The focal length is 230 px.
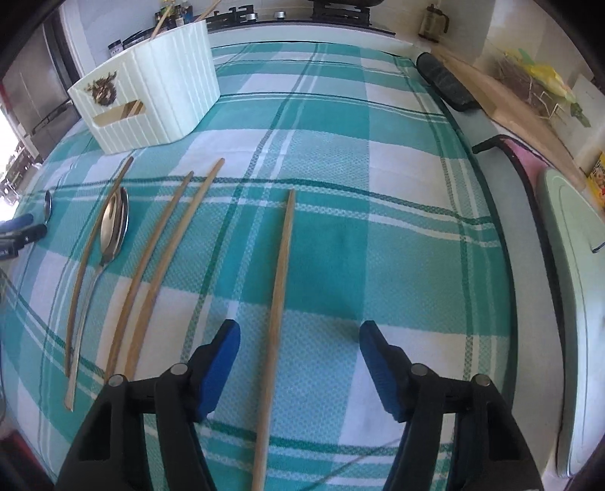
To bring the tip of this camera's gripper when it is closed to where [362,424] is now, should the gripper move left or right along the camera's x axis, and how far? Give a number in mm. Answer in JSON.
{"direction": "right", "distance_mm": 34}

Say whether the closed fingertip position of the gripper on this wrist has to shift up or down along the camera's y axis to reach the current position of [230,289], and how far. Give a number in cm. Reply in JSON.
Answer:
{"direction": "up", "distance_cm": 1.9}

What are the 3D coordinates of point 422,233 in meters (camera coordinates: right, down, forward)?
(0.090, -0.020, 0.150)

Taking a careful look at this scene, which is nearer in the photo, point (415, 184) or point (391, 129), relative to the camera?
point (415, 184)

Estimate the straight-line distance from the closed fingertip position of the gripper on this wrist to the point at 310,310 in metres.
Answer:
0.01

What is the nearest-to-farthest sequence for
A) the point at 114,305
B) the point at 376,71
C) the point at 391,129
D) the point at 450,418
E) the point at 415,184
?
the point at 450,418 < the point at 114,305 < the point at 415,184 < the point at 391,129 < the point at 376,71

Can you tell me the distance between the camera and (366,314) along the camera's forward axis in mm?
129

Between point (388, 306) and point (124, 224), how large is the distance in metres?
0.20

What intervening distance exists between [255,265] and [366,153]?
0.14 metres

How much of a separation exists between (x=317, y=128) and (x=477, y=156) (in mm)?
169

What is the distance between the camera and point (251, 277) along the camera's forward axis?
0.458 feet

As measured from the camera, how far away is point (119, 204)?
5.57 inches

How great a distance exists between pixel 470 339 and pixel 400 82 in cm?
38.4

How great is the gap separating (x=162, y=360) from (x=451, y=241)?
8.46 inches

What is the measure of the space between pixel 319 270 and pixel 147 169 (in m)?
0.20

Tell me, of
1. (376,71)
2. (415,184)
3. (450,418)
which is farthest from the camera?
(376,71)

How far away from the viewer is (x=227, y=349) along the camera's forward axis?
0.316 ft

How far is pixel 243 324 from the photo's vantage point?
0.421ft

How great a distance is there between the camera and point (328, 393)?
0.11 meters

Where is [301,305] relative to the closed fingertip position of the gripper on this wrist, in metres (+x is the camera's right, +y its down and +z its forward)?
(0.001, -0.011, 0.002)

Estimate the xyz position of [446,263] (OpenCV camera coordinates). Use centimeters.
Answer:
(10.4, 0.2, 14.0)

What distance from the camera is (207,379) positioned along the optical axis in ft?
0.23

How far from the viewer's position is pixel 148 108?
0.508 ft

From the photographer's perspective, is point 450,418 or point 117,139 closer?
point 450,418

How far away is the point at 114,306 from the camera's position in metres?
0.13

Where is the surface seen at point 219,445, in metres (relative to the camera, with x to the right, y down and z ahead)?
(-0.046, 0.106, 0.096)

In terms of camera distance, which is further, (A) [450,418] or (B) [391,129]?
(B) [391,129]
